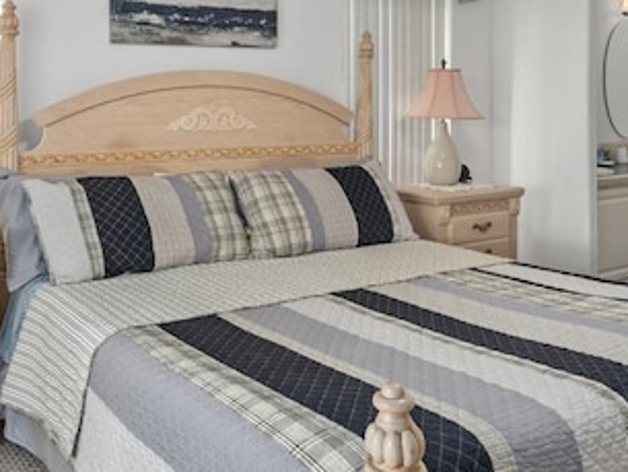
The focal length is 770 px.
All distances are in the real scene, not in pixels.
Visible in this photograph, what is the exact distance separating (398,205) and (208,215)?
36.8 inches

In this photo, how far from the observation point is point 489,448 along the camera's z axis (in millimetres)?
1427

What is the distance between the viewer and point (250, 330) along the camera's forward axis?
206 centimetres

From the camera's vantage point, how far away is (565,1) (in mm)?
4126

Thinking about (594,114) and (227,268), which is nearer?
(227,268)

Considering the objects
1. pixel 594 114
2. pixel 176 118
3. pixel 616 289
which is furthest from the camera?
pixel 594 114

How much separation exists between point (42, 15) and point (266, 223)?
1.26 meters

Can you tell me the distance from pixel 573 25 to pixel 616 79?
5.84ft

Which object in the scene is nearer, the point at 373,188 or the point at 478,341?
the point at 478,341

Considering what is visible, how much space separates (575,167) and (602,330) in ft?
7.50

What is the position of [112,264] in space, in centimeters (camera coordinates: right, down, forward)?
(-69, 10, 260)

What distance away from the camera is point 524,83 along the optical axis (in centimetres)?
439

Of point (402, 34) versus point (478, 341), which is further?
point (402, 34)

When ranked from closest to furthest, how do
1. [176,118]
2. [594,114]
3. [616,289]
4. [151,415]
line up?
[151,415], [616,289], [176,118], [594,114]

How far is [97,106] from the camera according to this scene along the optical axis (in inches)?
122

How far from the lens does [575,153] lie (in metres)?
4.19

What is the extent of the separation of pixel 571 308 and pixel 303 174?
51.9 inches

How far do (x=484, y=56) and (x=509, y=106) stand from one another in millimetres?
318

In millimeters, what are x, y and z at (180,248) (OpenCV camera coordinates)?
(-485, 43, 2763)

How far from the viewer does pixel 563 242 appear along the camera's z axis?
4.29 m

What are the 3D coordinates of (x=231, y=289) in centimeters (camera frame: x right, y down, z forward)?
(-26, 17, 246)

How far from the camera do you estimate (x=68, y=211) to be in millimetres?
2647

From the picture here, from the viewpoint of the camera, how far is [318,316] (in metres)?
2.22
